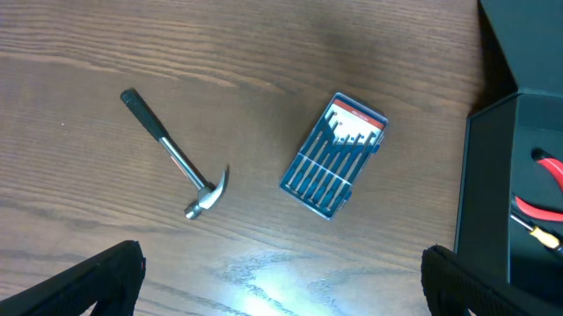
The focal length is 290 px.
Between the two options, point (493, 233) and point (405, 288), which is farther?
point (405, 288)

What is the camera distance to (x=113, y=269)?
0.265 ft

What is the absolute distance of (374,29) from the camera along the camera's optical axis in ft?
1.162

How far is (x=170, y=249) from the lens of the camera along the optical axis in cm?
32.8

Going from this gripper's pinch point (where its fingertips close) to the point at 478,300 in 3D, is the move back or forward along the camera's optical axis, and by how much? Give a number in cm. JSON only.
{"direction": "back", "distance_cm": 2.7}

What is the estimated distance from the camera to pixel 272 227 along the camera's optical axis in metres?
0.324

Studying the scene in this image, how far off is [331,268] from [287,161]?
0.420 ft

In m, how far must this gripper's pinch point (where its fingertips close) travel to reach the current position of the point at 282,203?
0.233

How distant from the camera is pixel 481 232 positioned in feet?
0.874

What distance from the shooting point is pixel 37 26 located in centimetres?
38.9

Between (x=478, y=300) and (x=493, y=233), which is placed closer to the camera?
(x=478, y=300)

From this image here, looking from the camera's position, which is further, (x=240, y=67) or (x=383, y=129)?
(x=240, y=67)

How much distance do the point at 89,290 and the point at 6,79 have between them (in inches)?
18.39

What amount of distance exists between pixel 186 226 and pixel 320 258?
6.20 inches

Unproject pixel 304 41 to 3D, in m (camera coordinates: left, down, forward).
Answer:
(-0.027, -0.147, 0.358)

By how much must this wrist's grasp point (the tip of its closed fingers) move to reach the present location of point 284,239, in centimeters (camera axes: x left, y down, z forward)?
(-0.2, 5.7, 22.6)

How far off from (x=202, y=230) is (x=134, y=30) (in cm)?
28.0

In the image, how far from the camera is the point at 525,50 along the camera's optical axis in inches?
11.01

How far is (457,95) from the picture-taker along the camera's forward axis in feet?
1.095

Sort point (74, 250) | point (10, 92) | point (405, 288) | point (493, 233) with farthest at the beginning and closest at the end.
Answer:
point (10, 92) > point (74, 250) > point (405, 288) > point (493, 233)

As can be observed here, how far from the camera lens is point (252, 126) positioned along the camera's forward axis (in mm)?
345

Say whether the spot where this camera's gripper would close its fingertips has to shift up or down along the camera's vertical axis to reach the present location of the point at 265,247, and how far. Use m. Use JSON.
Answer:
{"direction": "down", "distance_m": 0.067}

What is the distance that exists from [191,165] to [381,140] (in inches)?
8.86

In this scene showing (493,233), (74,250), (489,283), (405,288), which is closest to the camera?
(489,283)

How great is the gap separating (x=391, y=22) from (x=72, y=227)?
46.5cm

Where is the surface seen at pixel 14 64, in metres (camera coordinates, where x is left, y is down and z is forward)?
(0.363, -0.127, 0.382)

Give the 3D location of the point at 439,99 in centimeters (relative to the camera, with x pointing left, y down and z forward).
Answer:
(-18.4, -6.9, 33.5)
